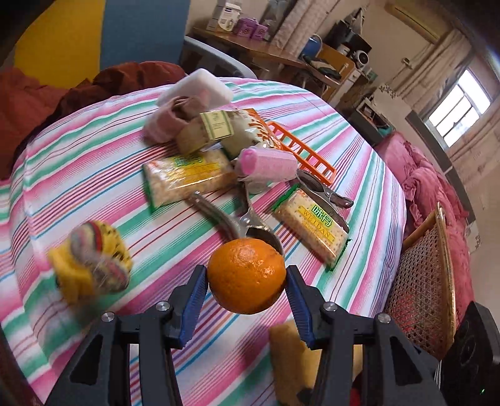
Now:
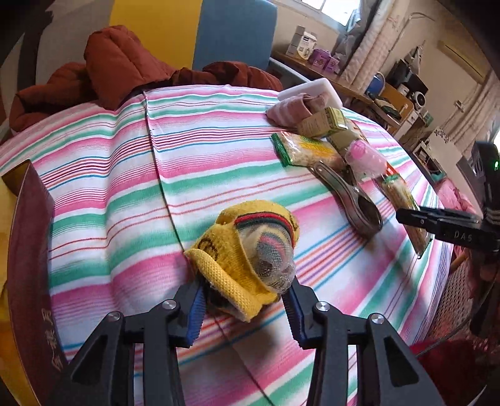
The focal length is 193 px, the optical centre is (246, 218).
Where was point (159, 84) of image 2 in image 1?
[44, 125]
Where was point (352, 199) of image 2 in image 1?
[237, 236]
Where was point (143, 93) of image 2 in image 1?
[26, 147]
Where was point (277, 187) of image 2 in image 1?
[141, 250]
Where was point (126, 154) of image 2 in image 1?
[17, 249]
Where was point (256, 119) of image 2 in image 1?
[130, 144]
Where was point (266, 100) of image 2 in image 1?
[150, 106]
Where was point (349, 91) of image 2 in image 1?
[278, 59]
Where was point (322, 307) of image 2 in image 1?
on the gripper
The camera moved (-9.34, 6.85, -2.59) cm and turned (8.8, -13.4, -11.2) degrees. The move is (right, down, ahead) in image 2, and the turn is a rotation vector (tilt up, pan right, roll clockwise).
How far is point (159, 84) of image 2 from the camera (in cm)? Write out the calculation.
Match in image 1: (44, 125)
Lens distortion: too large to triangulate
Depth by eye ≈ 26.8 cm
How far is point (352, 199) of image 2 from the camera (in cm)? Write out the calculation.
Match in image 1: (237, 236)
Lens distortion: too large to triangulate
Depth by eye ≈ 19.3 cm
